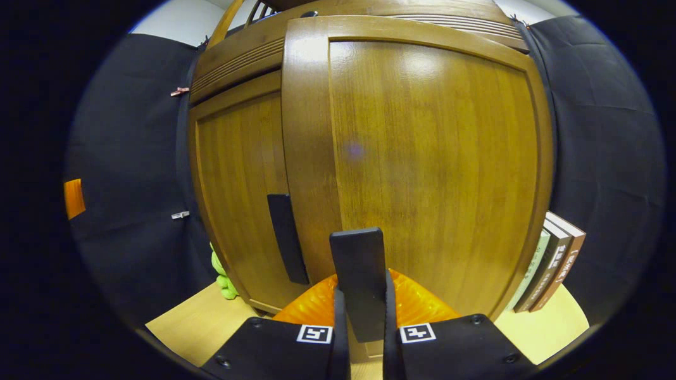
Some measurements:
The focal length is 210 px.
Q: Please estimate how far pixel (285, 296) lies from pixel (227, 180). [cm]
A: 26.2cm
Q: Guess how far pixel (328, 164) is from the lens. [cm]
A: 15.5cm
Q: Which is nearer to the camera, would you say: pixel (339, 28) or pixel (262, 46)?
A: pixel (339, 28)
